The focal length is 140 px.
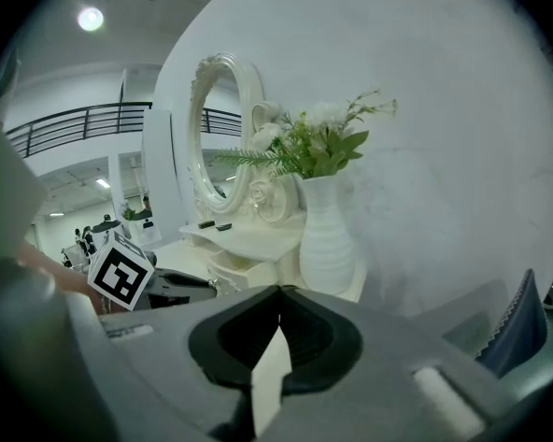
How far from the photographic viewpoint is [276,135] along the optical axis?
0.194 metres

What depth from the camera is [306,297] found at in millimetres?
86

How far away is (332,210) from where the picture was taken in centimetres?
20.5

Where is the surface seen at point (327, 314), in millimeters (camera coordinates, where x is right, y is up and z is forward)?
(26, -50, 65)

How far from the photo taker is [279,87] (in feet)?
0.922

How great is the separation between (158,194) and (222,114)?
0.953 meters

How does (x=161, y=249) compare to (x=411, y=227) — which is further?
(x=161, y=249)

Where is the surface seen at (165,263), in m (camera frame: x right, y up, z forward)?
(-0.483, -0.188, 0.518)

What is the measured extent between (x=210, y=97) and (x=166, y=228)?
1072mm

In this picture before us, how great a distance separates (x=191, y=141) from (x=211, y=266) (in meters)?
0.713

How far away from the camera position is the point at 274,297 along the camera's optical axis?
9.3 cm

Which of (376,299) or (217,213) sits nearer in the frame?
(376,299)

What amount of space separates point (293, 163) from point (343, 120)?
9.4 centimetres

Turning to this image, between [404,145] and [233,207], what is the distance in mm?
490

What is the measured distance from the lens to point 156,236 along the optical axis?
1.018m

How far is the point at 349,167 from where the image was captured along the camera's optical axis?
25.1cm

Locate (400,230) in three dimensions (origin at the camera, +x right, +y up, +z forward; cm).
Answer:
(23.4, -2.0, 21.5)

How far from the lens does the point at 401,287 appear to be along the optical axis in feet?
0.755

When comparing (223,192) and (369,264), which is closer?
(369,264)

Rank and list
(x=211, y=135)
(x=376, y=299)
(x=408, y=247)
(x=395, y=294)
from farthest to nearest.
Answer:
1. (x=211, y=135)
2. (x=376, y=299)
3. (x=395, y=294)
4. (x=408, y=247)

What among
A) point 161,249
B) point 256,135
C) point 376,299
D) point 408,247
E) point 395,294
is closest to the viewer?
point 256,135

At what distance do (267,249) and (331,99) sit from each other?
0.333 metres

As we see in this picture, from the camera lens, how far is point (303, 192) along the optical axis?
0.334 metres
